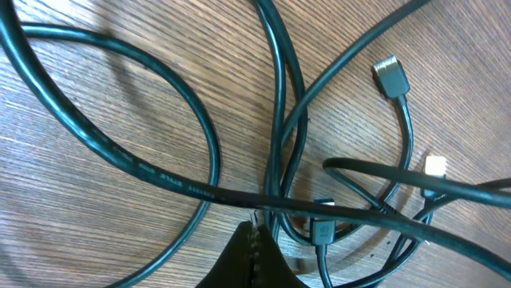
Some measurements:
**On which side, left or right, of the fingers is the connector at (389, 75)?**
right

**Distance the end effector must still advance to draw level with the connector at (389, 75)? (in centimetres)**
8.5 cm

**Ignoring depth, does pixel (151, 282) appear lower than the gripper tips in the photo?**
yes

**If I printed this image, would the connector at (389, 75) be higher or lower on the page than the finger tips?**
higher

